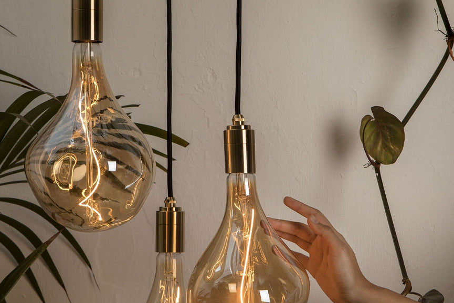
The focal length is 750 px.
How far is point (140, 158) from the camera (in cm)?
88.6
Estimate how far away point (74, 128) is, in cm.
87.3
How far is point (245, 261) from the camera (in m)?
0.930
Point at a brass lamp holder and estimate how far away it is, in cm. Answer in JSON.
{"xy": [86, 14], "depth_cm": 90.5}
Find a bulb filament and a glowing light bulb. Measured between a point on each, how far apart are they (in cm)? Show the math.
Bulb filament: at (88, 137), depth: about 86.7 cm
Glowing light bulb: at (90, 141), depth: about 86.6 cm
Offset across the image: about 0.5 cm
Depth offset = 86.7 - 86.6 = 0.1 cm
Distance = sqrt(offset across the image^2 + depth offset^2) = sqrt(0.5^2 + 0.1^2) = 0.5 cm
